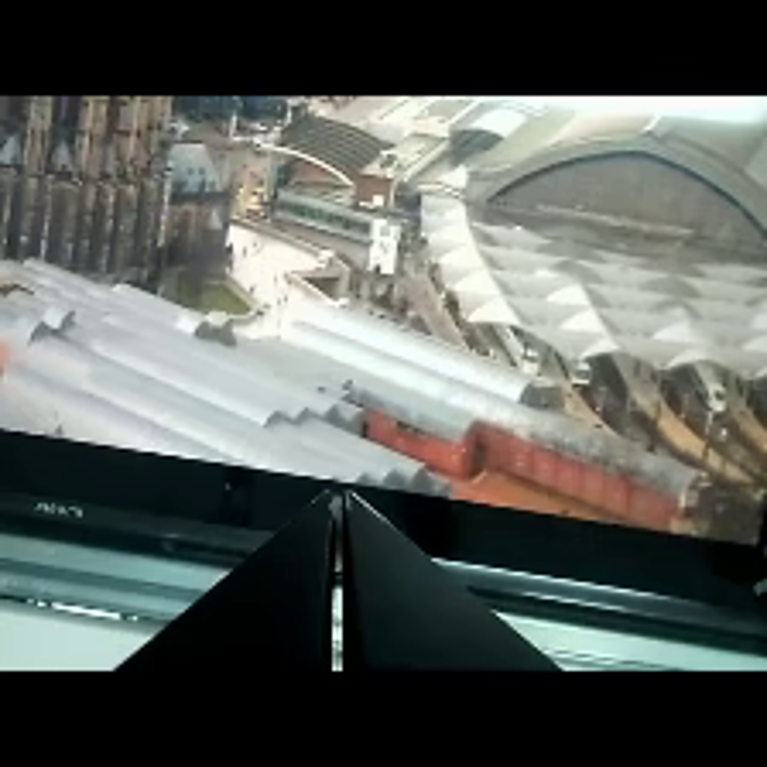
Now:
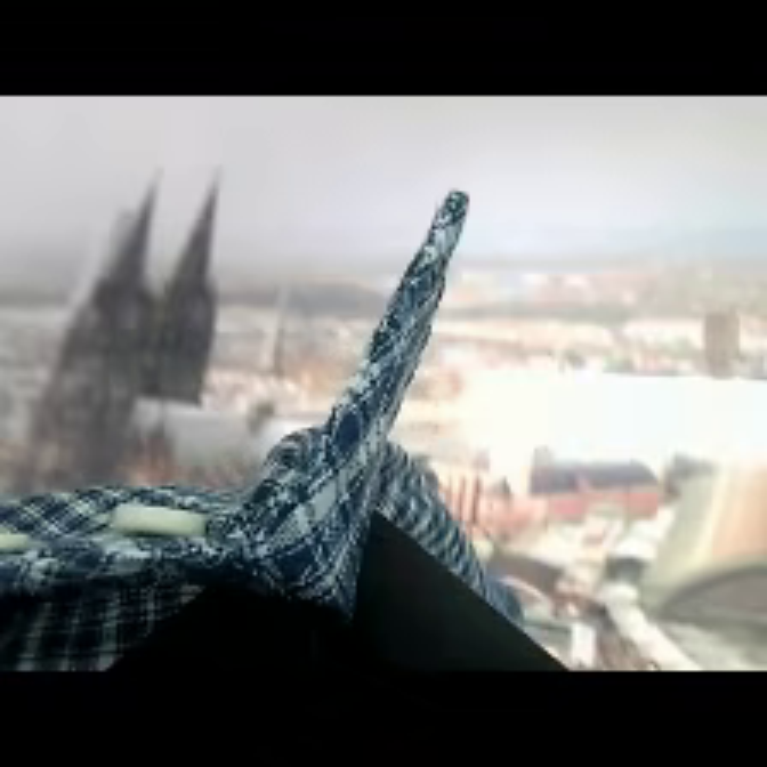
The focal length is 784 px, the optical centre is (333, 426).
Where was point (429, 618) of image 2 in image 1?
on the gripper
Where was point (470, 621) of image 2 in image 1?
on the gripper
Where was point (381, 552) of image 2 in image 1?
on the gripper
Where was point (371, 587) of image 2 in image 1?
on the gripper
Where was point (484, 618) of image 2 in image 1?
on the gripper
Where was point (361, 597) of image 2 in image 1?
on the gripper
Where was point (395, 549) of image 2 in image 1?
on the gripper
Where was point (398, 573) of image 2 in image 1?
on the gripper
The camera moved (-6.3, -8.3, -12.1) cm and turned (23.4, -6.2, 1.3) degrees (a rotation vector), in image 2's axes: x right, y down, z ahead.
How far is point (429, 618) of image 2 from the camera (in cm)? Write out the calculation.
Same point in image 1: it moves with the camera, so can't triangulate
Depth ≈ 9.7 cm
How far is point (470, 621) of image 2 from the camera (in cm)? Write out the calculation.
Same point in image 1: it moves with the camera, so can't triangulate
Depth ≈ 9.5 cm
